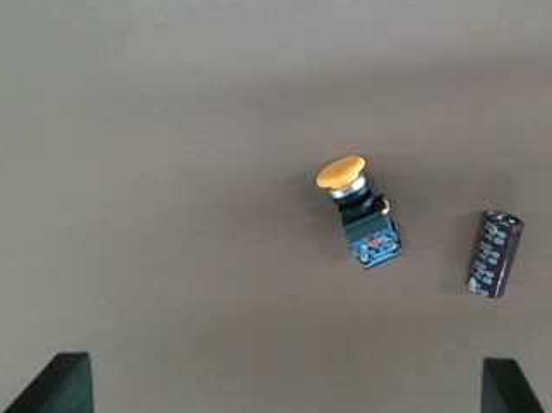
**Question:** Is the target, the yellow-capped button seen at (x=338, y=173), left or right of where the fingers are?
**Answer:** right

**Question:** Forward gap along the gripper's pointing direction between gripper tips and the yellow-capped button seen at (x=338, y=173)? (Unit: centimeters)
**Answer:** approximately 32.0 cm

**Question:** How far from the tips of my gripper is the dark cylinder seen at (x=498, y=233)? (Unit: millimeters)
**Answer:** approximately 356 mm

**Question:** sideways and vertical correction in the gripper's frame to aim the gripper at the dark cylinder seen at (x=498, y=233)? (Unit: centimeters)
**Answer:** right: 13.4 cm; down: 5.4 cm

